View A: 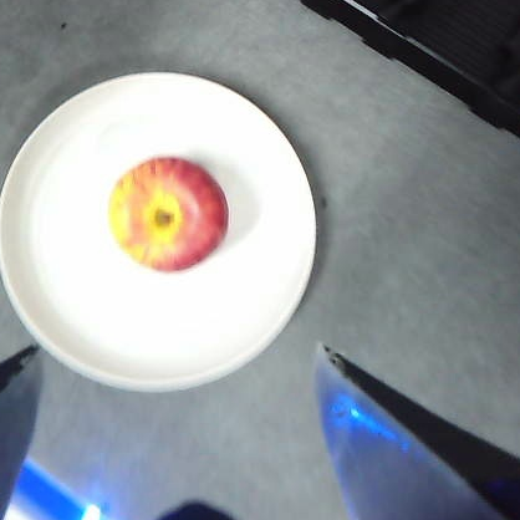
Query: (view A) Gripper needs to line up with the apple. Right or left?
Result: Left
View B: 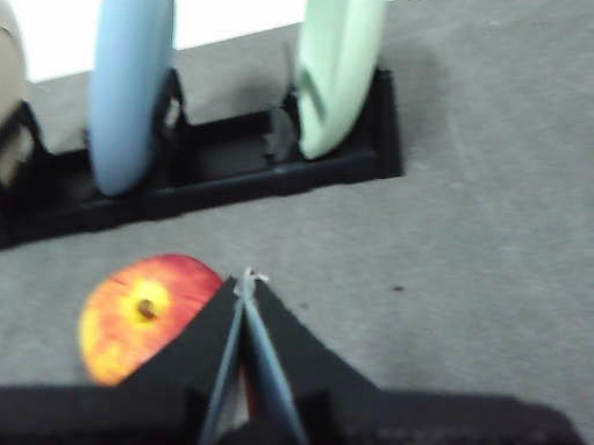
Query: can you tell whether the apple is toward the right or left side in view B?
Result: Left
